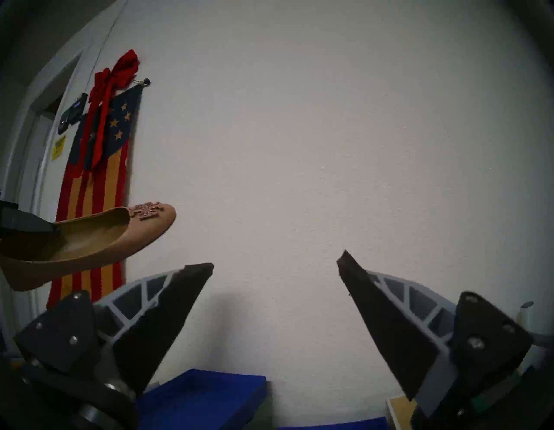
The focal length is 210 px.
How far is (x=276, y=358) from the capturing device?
35.9 cm

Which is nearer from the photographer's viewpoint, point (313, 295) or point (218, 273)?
point (313, 295)

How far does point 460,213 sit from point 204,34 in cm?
85.8

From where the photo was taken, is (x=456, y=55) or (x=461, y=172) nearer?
(x=461, y=172)

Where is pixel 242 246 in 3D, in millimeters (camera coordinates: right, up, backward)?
(-63, -70, -421)

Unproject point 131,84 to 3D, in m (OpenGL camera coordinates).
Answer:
(-0.498, 0.438, -0.640)

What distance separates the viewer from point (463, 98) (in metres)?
0.376

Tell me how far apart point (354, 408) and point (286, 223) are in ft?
1.183

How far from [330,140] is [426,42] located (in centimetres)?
39.4

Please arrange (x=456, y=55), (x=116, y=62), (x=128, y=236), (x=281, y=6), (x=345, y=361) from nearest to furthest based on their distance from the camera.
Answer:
(x=128, y=236), (x=345, y=361), (x=456, y=55), (x=281, y=6), (x=116, y=62)

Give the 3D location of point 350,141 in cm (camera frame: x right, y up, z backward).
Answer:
(15.5, 14.0, -41.6)

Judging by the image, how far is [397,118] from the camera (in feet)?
1.324

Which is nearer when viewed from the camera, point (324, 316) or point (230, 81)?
point (324, 316)

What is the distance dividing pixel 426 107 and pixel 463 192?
19.3 cm

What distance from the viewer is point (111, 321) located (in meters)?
0.058

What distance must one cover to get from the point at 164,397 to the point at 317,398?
0.272 metres

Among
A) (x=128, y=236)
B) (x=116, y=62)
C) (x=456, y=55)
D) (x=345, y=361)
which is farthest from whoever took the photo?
(x=116, y=62)

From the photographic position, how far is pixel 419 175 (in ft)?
1.214

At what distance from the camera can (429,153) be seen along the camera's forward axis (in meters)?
0.373

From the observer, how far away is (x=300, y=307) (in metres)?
0.370

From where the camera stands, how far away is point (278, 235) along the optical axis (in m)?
0.408

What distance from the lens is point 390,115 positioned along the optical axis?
408mm

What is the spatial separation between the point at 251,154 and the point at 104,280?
0.495 metres
